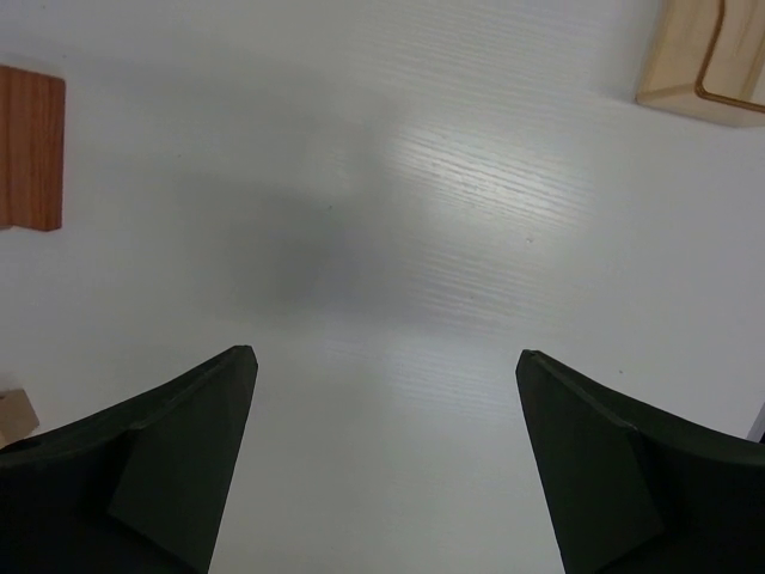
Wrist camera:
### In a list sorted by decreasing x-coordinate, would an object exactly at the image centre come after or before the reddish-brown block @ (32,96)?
before

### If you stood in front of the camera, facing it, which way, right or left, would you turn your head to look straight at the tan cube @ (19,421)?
right

